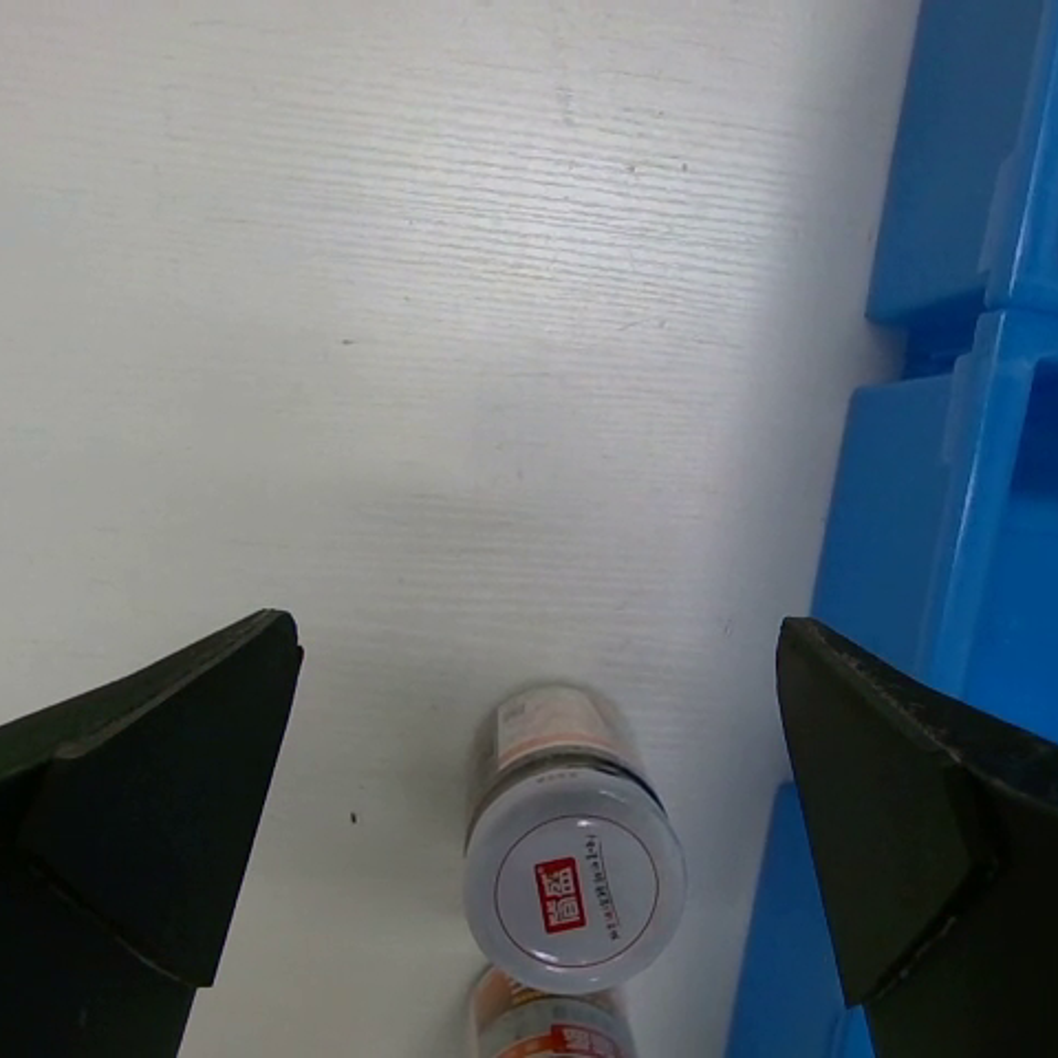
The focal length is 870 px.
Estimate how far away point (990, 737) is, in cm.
9.0
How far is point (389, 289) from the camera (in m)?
0.299
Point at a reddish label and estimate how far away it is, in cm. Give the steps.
Position in the image: (558, 880)
Edge pixels: (554, 860), (567, 930)
Size in the image = sqrt((567 - 554)^2 + (930 - 860)^2) = 71 px
Real size: about 2.0 cm
Depth = focal length * real size / size in the image = 870 * 2.0 / 71 = 24.5 cm
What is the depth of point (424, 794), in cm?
32.2
